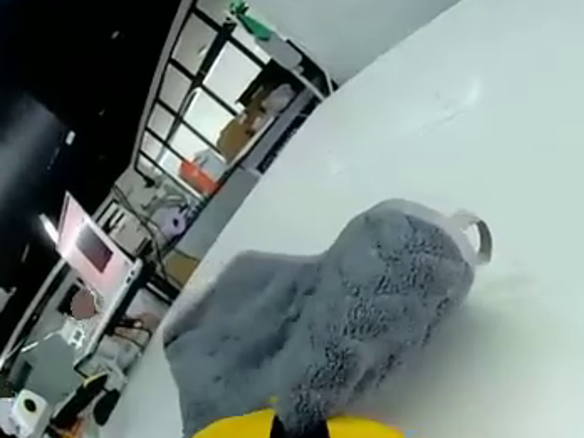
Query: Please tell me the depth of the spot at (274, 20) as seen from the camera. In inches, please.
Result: 98.0
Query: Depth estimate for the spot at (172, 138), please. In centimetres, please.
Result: 561.1
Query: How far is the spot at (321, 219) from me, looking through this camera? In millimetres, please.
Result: 420
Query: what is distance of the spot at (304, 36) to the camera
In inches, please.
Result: 97.6
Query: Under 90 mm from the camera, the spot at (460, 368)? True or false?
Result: False.
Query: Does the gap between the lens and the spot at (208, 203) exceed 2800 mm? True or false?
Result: False.
